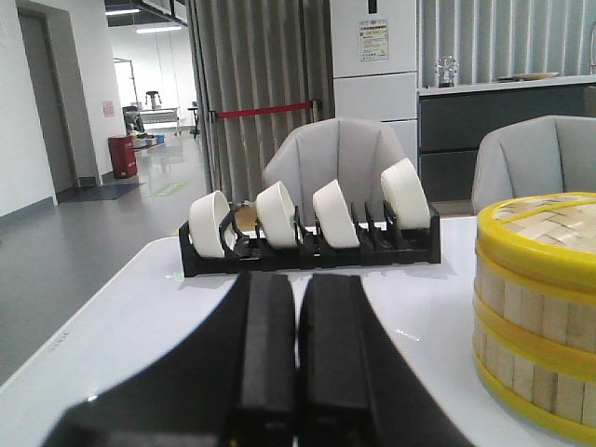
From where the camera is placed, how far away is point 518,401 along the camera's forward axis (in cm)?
37.8

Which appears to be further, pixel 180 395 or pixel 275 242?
pixel 275 242

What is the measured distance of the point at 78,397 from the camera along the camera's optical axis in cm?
45.2

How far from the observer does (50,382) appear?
0.480m

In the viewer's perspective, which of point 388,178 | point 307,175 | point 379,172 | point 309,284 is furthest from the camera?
point 307,175

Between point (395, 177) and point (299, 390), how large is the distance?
0.653m

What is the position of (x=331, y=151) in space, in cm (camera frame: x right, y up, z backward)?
(11.8, 18.3, -161.8)

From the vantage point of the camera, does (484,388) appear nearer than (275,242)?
Yes

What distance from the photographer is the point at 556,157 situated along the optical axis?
3.531 ft

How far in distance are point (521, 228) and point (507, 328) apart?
3.27 inches

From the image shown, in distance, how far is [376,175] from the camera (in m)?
1.528

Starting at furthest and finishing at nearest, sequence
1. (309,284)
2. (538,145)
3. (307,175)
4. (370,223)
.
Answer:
(307,175) → (538,145) → (370,223) → (309,284)

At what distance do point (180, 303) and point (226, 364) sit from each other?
23.21 inches

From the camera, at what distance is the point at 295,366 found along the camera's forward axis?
0.086m

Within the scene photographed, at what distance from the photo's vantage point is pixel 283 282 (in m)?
0.111

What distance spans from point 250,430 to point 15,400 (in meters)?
0.493

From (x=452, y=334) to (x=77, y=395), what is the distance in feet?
1.292

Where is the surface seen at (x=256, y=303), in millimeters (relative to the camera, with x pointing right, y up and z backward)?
(-9, -22, -101)

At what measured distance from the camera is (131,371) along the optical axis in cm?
48.7

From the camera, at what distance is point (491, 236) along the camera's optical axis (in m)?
0.388

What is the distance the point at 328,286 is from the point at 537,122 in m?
1.171

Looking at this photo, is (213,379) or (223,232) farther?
(223,232)

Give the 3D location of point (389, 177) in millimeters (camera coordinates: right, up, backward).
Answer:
(143, 40, -718)
